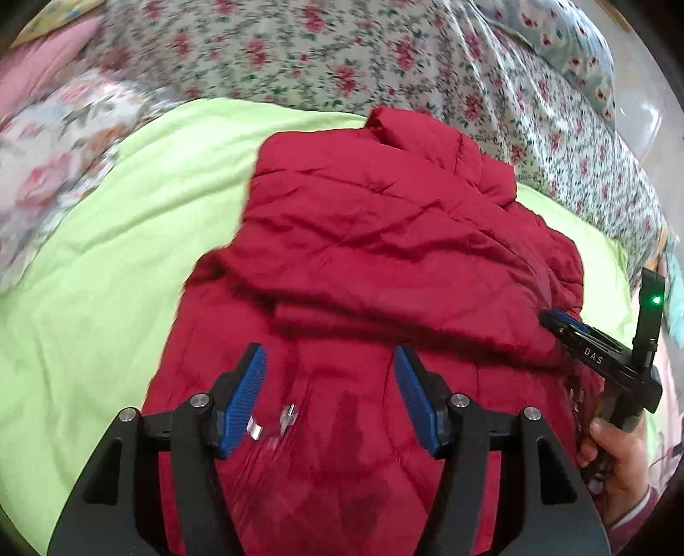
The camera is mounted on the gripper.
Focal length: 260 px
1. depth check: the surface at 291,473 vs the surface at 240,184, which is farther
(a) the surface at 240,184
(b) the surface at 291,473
(a) the surface at 240,184
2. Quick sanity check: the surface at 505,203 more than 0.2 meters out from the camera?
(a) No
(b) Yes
(b) Yes
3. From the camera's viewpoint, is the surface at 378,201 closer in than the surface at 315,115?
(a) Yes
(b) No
(a) Yes
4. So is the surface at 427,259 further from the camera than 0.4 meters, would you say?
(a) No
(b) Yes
(a) No
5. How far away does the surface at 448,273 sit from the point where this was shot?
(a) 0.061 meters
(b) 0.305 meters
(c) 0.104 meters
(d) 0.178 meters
(d) 0.178 meters
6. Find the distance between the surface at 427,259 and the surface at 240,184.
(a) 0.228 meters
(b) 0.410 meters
(a) 0.228 meters
